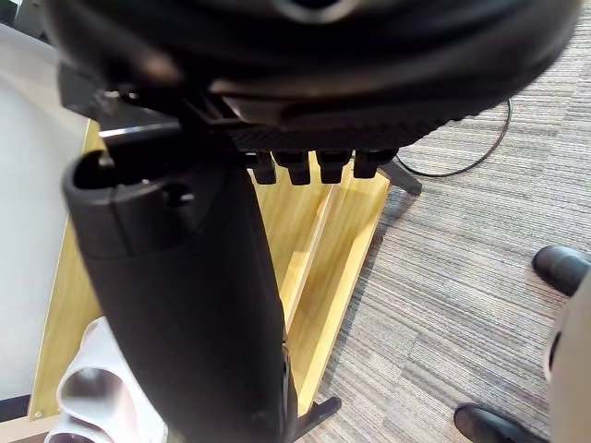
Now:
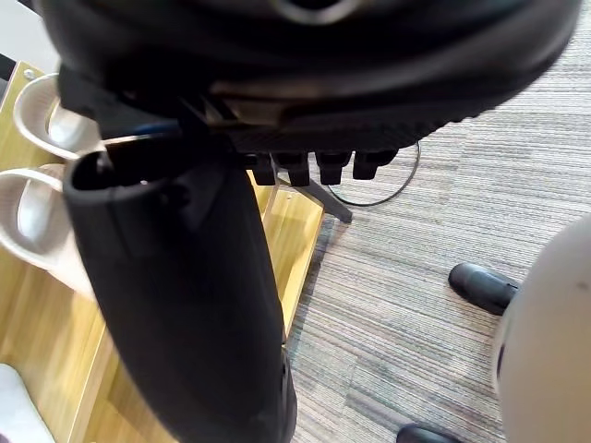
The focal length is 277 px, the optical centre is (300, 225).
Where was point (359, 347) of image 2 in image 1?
[420, 324]
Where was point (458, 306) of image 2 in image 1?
[540, 292]
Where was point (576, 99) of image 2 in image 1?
out of view
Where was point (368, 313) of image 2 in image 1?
[433, 291]
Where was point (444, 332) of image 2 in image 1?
[520, 318]
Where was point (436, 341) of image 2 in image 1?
[509, 327]
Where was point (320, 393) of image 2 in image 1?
[377, 362]
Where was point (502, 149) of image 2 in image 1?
out of view
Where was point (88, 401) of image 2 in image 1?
hidden
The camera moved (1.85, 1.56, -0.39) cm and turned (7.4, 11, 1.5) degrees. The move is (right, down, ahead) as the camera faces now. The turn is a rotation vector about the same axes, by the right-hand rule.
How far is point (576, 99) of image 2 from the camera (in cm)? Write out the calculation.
In image 1: out of view, so can't triangulate
Depth ≈ 49.1 cm
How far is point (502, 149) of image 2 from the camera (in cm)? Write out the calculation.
In image 1: out of view, so can't triangulate
Depth ≈ 53.0 cm
